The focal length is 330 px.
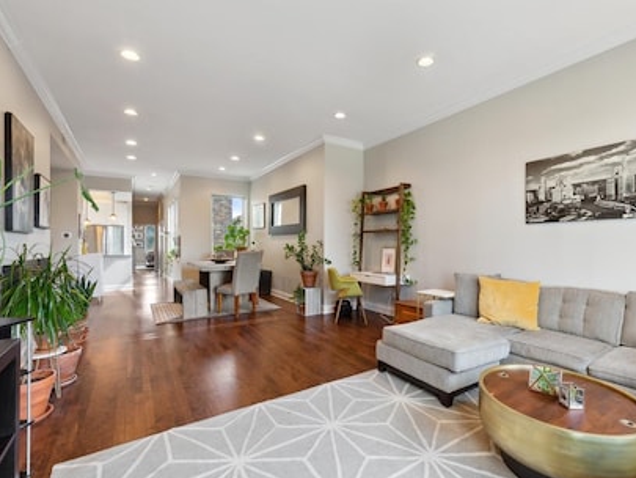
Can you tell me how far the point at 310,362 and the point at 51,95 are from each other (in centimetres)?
413

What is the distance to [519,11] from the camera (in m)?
2.36

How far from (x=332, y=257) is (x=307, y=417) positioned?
3.31 m

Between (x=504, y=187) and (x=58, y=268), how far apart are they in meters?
4.03

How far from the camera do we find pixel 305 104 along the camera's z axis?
4179mm

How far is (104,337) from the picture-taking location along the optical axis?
4.32 m

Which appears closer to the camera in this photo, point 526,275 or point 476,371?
point 476,371

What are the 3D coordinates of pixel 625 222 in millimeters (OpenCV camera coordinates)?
(2570, -132, 2486)

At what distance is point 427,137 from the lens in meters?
4.43

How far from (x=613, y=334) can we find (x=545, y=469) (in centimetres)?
158

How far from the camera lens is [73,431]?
7.37 feet

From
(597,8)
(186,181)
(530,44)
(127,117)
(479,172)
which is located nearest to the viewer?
(597,8)

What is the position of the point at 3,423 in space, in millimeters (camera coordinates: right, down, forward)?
(-1069, 644, 1253)

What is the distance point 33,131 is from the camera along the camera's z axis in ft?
12.6

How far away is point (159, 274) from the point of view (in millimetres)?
11552

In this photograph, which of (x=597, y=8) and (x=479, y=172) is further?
(x=479, y=172)

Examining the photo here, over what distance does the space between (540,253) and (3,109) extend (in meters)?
4.91

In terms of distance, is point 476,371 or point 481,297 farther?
point 481,297

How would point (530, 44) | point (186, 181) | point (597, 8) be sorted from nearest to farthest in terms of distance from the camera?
point (597, 8) → point (530, 44) → point (186, 181)

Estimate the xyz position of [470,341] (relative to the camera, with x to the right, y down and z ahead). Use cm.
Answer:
(119, 79, 240)

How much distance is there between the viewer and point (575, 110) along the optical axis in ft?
9.31

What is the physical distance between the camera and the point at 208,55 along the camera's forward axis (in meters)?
3.18

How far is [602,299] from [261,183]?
6.80m
